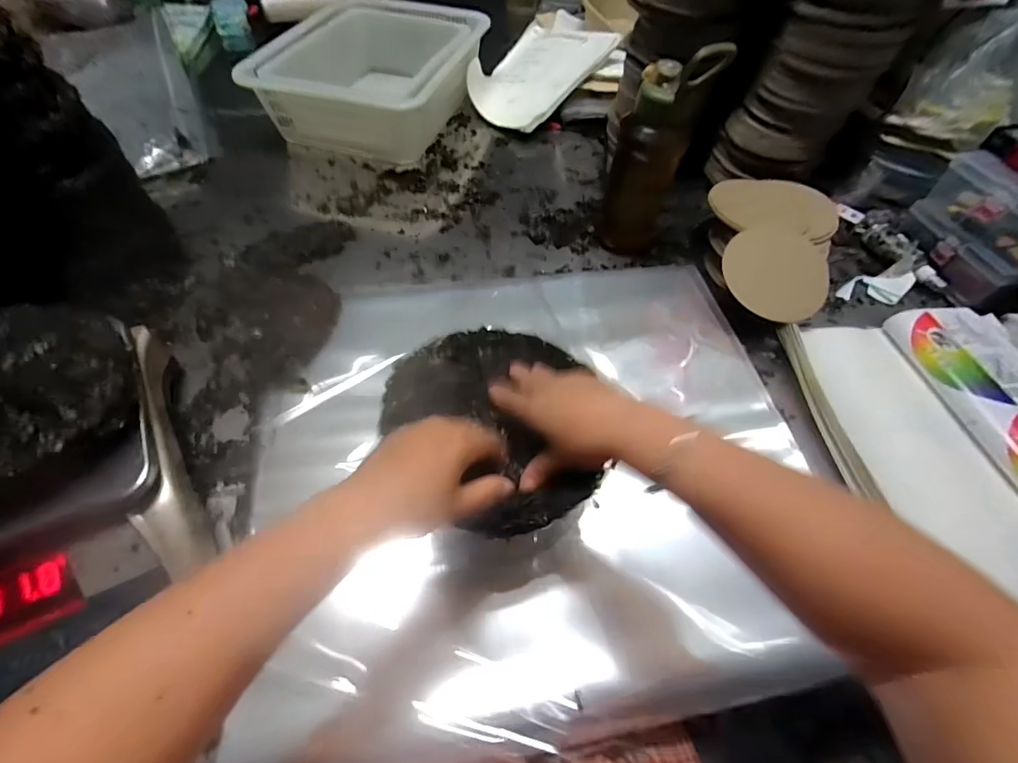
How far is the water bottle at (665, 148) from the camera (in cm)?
61.5
